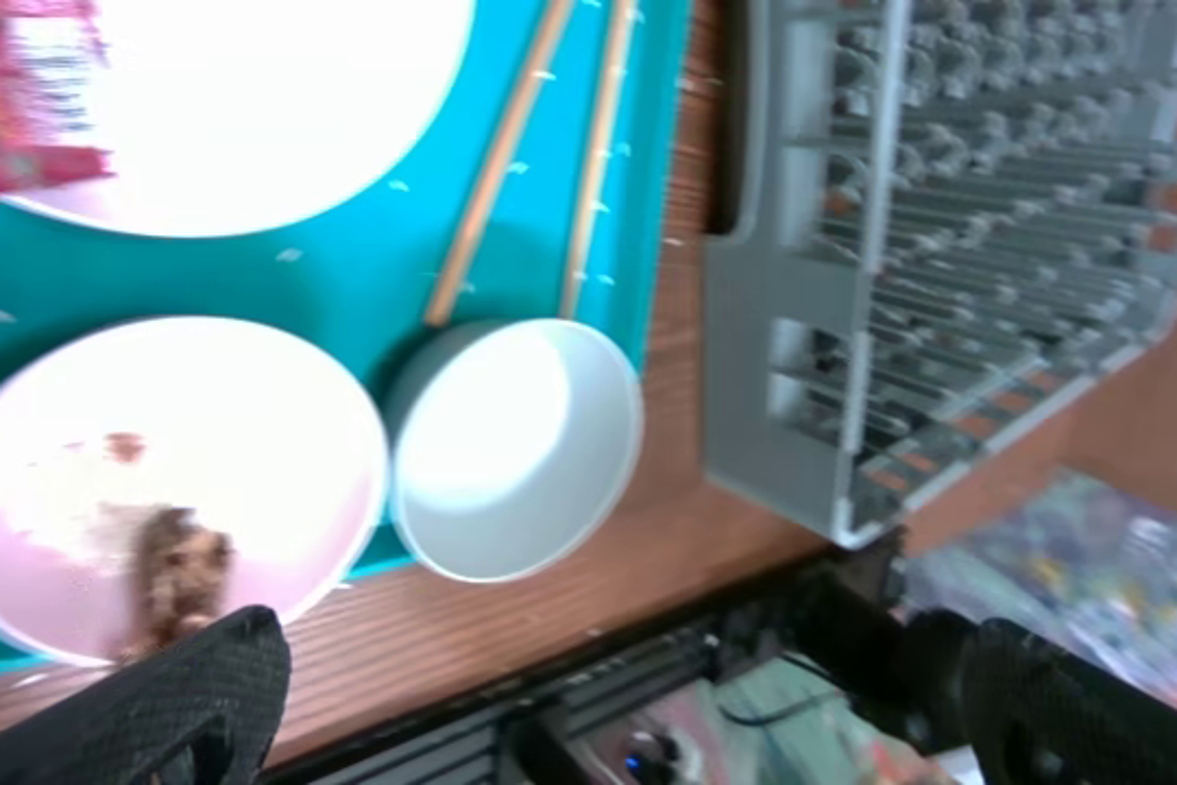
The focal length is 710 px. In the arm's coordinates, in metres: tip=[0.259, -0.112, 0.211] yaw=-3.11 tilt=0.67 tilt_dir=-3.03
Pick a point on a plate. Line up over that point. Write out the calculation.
Plate: pixel (264, 99)
Spot straight below the gripper: (250, 293)
Gap right in the image: about 0.015 m
Gap up in the image: about 0.065 m
Image right, in the arm's axes = (cos(yaw), sin(yaw)) = (cos(-3.11), sin(-3.11)) = (-1.000, -0.032)
Image up, in the arm's axes = (-sin(yaw), cos(yaw)) = (0.032, -1.000)
Move = gap right * image right + gap up * image up = 0.015 * (-1.000, -0.032) + 0.065 * (0.032, -1.000) = (-0.013, -0.065) m
Target = tip + move = (0.259, -0.112) + (-0.013, -0.065) = (0.246, -0.177) m
Distance to move = sqrt((-0.013)^2 + (-0.065)^2) = 0.066 m
Already lined up (within 0.02 m)? 0.066 >= 0.02, so no
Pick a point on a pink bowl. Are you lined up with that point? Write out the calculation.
Pink bowl: pixel (256, 417)
Spot straight below the gripper: (250, 293)
Gap right in the image: about -0.008 m
Gap up in the image: about -0.044 m
Image right, in the arm's axes = (cos(yaw), sin(yaw)) = (cos(-3.11), sin(-3.11)) = (-1.000, -0.032)
Image up, in the arm's axes = (-sin(yaw), cos(yaw)) = (0.032, -1.000)
Move = gap right * image right + gap up * image up = -0.008 * (-1.000, -0.032) + (-0.044) * (0.032, -1.000) = (0.007, 0.044) m
Target = tip + move = (0.259, -0.112) + (0.007, 0.044) = (0.266, -0.068) m
Distance to move = sqrt(0.007^2 + 0.044^2) = 0.045 m
Lined up (within 0.02 m)? 0.045 >= 0.02, so no
